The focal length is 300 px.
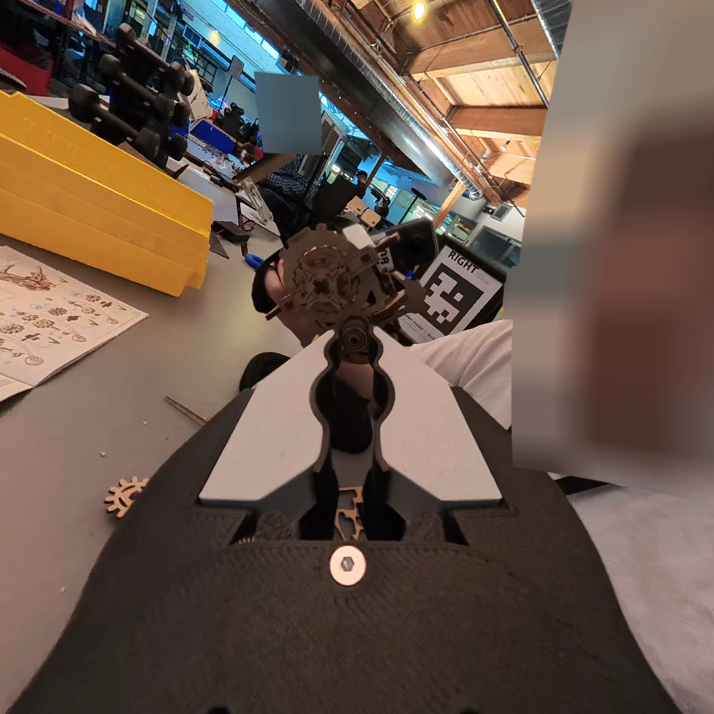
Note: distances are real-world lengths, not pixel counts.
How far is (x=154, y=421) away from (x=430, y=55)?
20.991 ft

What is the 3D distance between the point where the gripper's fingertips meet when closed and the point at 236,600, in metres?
0.120

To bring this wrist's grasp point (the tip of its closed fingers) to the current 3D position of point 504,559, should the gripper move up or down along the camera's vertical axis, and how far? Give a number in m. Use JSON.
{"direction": "down", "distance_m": 0.051}

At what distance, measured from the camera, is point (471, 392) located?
42.1 cm

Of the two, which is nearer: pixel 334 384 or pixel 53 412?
pixel 53 412

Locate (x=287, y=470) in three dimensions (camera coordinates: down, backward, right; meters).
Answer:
(0.026, -0.070, -0.016)

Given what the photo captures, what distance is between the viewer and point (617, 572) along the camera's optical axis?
0.251 m

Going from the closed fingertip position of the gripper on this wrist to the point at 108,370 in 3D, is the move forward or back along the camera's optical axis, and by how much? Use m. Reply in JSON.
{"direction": "forward", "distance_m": 0.116}

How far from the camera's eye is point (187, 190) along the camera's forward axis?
1.651 feet

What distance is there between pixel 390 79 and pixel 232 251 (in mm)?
6028

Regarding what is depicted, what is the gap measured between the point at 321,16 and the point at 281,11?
0.631m

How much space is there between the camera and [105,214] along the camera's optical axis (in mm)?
332

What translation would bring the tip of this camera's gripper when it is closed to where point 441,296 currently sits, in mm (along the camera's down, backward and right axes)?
(-158, -698, 242)

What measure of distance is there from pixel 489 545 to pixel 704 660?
0.992 feet

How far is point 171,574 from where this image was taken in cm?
5.3

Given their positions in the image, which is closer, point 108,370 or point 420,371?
point 420,371

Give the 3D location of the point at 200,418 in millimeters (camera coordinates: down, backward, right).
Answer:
(57, -281, -147)

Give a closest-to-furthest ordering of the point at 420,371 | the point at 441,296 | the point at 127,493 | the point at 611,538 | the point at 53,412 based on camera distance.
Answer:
the point at 420,371, the point at 127,493, the point at 53,412, the point at 611,538, the point at 441,296

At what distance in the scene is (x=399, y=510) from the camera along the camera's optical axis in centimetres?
7.5

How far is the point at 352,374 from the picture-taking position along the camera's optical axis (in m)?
0.460

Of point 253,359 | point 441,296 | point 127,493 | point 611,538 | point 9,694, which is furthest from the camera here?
point 441,296

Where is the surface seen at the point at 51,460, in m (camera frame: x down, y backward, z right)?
(0.067, -0.193, -0.197)

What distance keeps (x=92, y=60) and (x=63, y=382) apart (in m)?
5.988

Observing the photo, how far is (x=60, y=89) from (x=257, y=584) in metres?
5.528

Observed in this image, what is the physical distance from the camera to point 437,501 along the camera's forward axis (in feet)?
0.208

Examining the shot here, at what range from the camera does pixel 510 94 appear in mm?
4430
